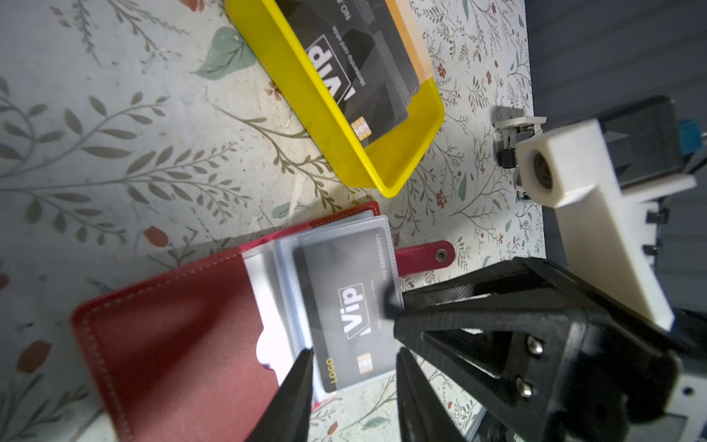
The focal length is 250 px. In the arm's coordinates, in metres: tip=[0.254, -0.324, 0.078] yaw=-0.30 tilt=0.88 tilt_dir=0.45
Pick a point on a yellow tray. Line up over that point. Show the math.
Yellow tray: at (340, 144)
Spot straight below the gripper: (298, 332)
Gap right in the image ≈ 0.015 m
Gap up in the image ≈ 0.090 m
Image right, in the arm's axes = (cos(yaw), sin(yaw)) = (cos(-0.30), sin(-0.30)) = (0.955, -0.296)
Image up, in the arm's axes = (-sin(yaw), cos(yaw)) = (0.296, 0.955)
Move = gap right * image right + gap up * image up = 0.015 * (0.955, -0.296) + 0.090 * (0.296, 0.955) = (0.041, 0.082) m
Target = tip + move = (0.254, -0.324) + (0.041, 0.082) = (0.295, -0.242) m
Distance to move = sqrt(0.041^2 + 0.082^2) = 0.092 m
Already lined up (within 0.02 m)? 0.092 >= 0.02, so no
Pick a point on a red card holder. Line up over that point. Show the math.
Red card holder: at (168, 335)
Spot straight below the gripper: (298, 332)
Gap right in the image ≈ -0.054 m
Gap up in the image ≈ 0.007 m
Image right, in the arm's axes = (cos(yaw), sin(yaw)) = (cos(-0.30), sin(-0.30)) = (0.955, -0.296)
Image up, in the arm's axes = (-sin(yaw), cos(yaw)) = (0.296, 0.955)
Move = gap right * image right + gap up * image up = -0.054 * (0.955, -0.296) + 0.007 * (0.296, 0.955) = (-0.049, 0.023) m
Target = tip + move = (0.254, -0.324) + (-0.049, 0.023) = (0.205, -0.301) m
Distance to move = sqrt((-0.049)^2 + 0.023^2) = 0.054 m
Already lined up (within 0.02 m)? 0.054 >= 0.02, so no
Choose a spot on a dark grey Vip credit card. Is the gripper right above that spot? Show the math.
Dark grey Vip credit card: at (344, 277)
Spot straight below the gripper: (298, 332)
Gap right in the image ≈ 0.016 m
Gap up in the image ≈ 0.026 m
Image right, in the arm's axes = (cos(yaw), sin(yaw)) = (cos(-0.30), sin(-0.30)) = (0.955, -0.296)
Image up, in the arm's axes = (-sin(yaw), cos(yaw)) = (0.296, 0.955)
Move = gap right * image right + gap up * image up = 0.016 * (0.955, -0.296) + 0.026 * (0.296, 0.955) = (0.023, 0.020) m
Target = tip + move = (0.254, -0.324) + (0.023, 0.020) = (0.277, -0.304) m
Distance to move = sqrt(0.023^2 + 0.020^2) = 0.030 m
Lined up (within 0.02 m)? 0.030 >= 0.02, so no
